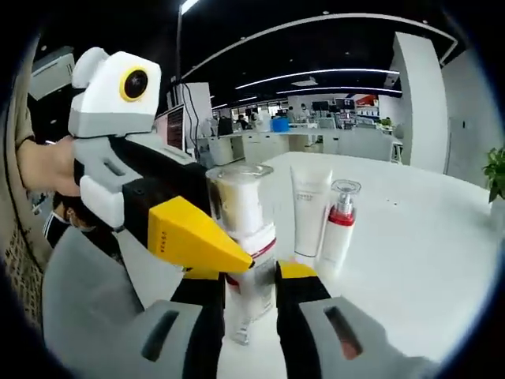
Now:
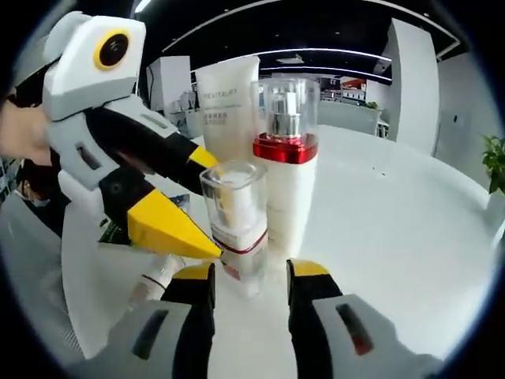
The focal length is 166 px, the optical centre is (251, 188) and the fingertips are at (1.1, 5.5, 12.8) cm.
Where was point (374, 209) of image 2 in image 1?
[386, 234]
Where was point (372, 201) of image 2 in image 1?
[385, 228]
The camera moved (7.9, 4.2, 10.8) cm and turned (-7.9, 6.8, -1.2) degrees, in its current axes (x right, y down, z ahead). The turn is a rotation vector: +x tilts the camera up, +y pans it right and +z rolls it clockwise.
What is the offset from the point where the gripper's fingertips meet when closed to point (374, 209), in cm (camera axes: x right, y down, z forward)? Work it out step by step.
Same point in image 1: (386, 234)
Lens distortion: too large to triangulate
Estimated depth ≈ 21.5 cm
Right of the camera ≈ 20.1 cm
Down from the camera ≈ 3.4 cm
From the fingertips = (right, down, depth) − fingertips = (20.1, 3.4, 21.5) − (1.1, 5.5, 12.8) = (19.0, -2.1, 8.7) cm
Between the fingers? no
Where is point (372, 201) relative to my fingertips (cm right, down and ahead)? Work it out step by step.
Same point in image 1: (385, 228)
Lens distortion: too large to triangulate
Estimated depth ≈ 23.2 cm
Right of the camera ≈ 21.1 cm
Down from the camera ≈ 2.3 cm
From the fingertips = (right, down, depth) − fingertips = (21.1, 2.3, 23.2) − (1.1, 5.5, 12.8) = (20.0, -3.2, 10.4) cm
Between the fingers? no
